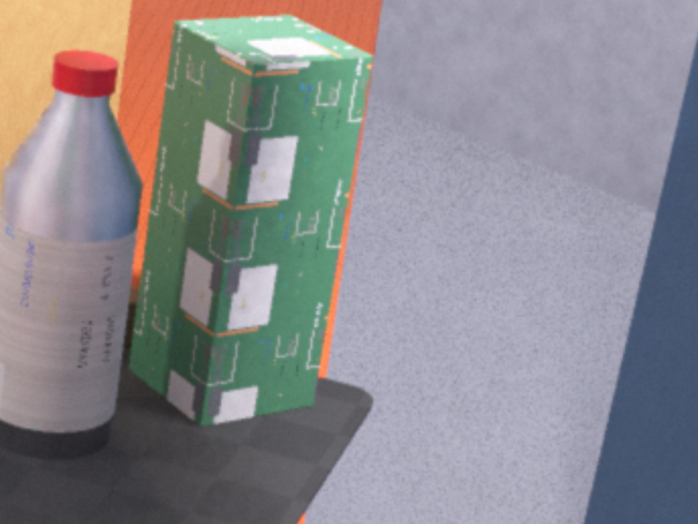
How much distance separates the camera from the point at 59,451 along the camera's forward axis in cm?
94.8

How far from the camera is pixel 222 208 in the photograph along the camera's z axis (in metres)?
0.970

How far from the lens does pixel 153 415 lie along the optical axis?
1.010 metres

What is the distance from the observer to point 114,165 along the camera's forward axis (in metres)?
0.911

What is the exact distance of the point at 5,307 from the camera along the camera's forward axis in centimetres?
92.8
